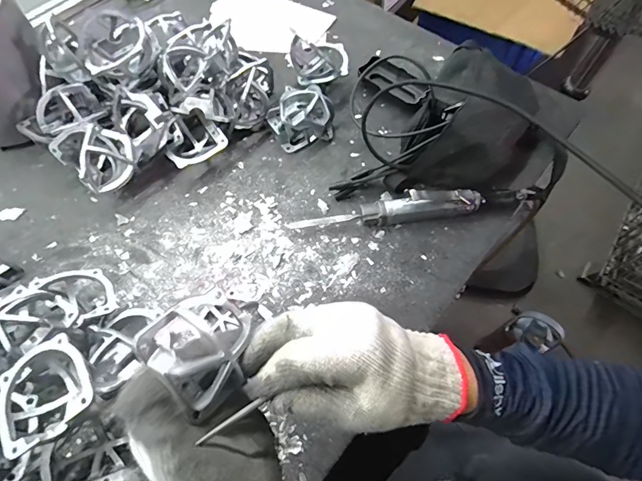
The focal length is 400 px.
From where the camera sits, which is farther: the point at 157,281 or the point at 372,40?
the point at 372,40

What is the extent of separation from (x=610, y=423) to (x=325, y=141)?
458mm

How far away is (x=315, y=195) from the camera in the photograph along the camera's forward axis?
0.55 meters

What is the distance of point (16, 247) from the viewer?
1.719 feet

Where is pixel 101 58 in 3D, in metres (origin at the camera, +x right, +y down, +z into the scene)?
(-0.286, -0.238, 0.521)

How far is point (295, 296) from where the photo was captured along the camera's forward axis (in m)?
0.48

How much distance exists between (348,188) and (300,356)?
1.028 ft

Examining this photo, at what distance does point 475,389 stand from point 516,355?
7.7 centimetres

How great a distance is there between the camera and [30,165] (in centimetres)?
58.0

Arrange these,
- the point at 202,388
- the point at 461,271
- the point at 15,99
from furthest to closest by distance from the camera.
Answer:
the point at 15,99 > the point at 461,271 > the point at 202,388

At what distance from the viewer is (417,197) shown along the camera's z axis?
1.640 feet

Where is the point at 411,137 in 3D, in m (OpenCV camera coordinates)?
(0.119, -0.135, 0.519)

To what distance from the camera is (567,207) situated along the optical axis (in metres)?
1.35

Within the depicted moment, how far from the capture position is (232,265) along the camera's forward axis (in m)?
0.50

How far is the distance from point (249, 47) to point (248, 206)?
339 mm

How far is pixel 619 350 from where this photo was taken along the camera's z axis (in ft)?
4.42

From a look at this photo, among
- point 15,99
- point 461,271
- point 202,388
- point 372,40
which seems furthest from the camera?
point 372,40

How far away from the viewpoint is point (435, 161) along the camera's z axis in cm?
53.4

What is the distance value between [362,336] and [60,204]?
492 mm

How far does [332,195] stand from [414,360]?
30.2cm

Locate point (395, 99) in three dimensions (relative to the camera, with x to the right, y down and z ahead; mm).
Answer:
(115, -218, 617)

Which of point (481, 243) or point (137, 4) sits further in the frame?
point (137, 4)

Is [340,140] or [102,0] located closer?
[340,140]
